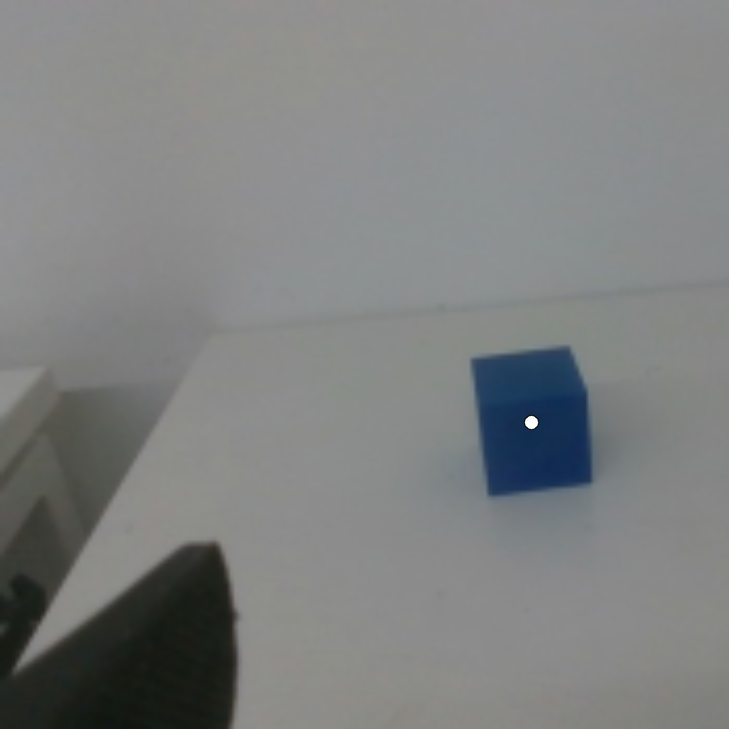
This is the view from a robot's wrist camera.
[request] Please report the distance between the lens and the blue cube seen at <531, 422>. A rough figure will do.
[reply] About 16 in.
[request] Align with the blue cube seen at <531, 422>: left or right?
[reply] Right.
